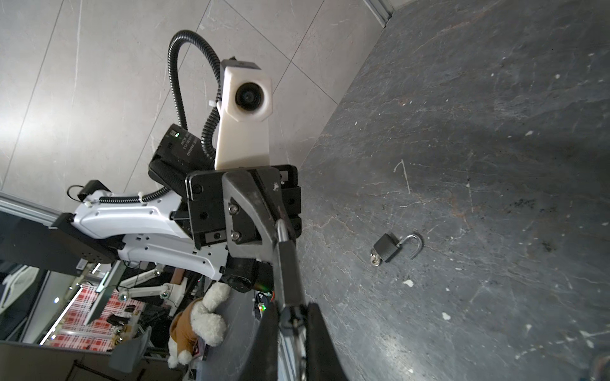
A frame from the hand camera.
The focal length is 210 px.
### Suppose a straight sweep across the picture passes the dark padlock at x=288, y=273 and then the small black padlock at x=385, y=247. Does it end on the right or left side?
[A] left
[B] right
[B] right

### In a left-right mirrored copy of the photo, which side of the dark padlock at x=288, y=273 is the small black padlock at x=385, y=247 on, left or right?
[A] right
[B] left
[B] left

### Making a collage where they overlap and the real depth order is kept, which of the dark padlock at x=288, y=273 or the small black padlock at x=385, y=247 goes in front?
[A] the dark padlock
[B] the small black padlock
[A] the dark padlock

